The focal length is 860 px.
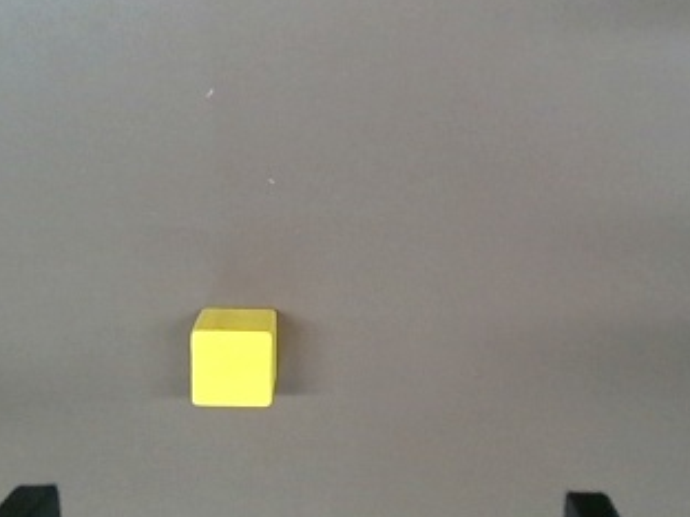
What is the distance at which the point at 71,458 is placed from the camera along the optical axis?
2.001 ft

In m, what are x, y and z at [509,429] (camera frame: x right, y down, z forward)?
(0.113, 0.117, 0.591)

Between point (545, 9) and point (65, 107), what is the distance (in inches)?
12.18

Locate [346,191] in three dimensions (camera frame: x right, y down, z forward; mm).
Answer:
(1, -44, 553)

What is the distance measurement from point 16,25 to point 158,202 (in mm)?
141

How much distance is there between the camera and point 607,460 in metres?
0.59

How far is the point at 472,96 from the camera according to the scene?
0.53 metres

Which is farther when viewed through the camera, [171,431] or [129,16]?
[171,431]

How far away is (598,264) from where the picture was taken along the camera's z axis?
1.834 feet

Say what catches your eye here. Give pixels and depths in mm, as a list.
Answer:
- block [235, 359]: 534 mm

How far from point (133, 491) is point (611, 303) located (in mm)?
354

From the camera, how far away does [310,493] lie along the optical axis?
60.9cm

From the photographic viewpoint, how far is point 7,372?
1.953ft

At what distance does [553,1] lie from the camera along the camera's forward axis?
517 millimetres

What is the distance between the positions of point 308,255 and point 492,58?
173 millimetres

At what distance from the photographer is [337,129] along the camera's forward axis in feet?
1.78

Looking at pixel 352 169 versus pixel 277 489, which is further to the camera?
pixel 277 489

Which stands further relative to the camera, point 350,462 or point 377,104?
point 350,462
